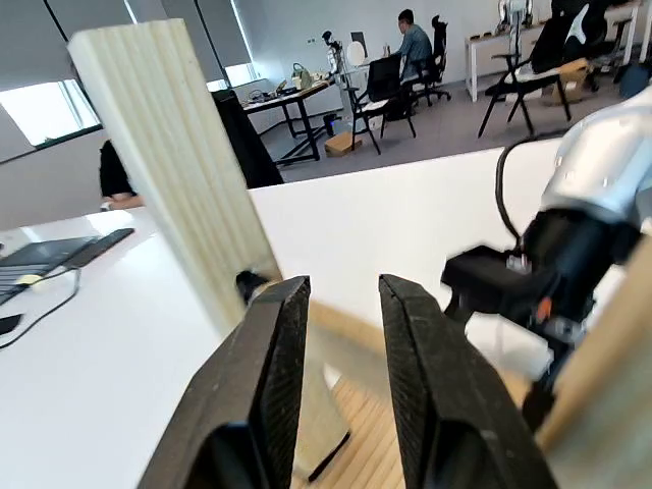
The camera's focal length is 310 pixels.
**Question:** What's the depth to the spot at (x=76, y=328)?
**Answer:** Roughly 0.413 meters from the viewpoint.

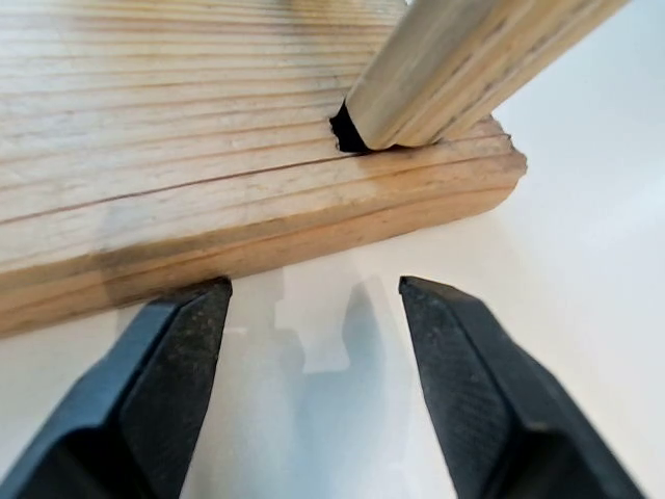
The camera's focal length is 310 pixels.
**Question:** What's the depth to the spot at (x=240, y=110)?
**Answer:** Roughly 0.100 meters from the viewpoint.

